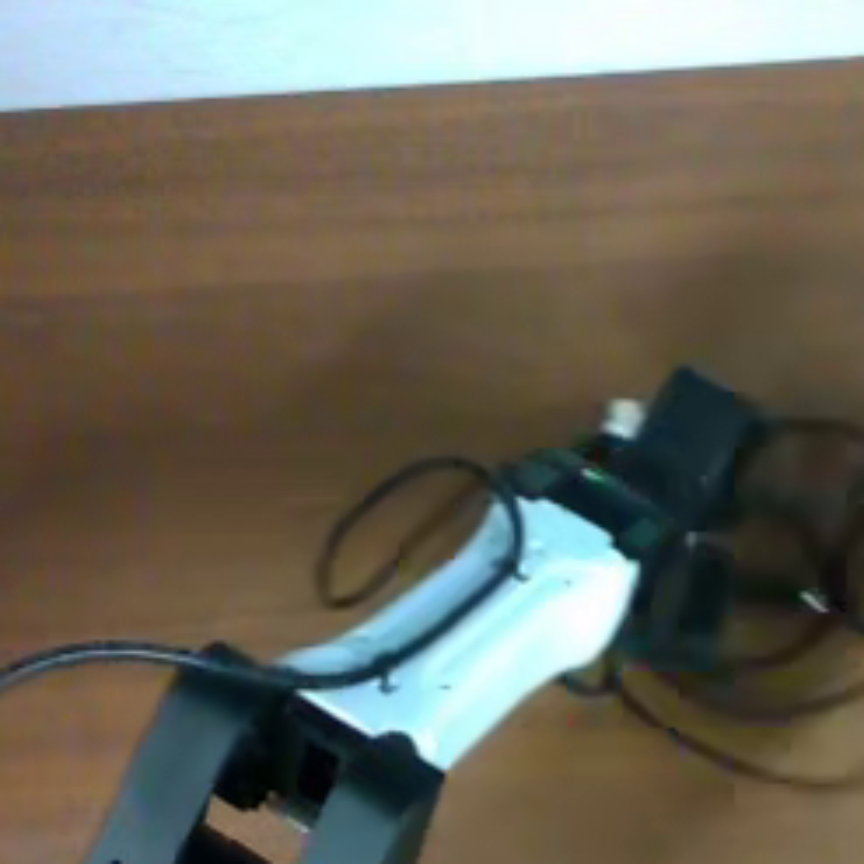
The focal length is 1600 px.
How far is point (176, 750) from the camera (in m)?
0.499
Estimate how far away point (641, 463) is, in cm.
73.0
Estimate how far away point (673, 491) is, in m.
0.726
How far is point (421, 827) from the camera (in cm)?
48.9
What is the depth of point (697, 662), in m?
0.841
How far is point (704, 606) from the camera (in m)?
0.844
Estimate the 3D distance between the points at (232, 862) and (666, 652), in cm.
36.0
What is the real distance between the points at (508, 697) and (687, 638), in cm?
27.0
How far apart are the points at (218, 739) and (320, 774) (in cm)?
4.0
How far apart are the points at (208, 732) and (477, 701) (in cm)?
9.5
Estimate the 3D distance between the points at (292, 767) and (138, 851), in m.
0.055
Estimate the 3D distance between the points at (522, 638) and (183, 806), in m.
0.137
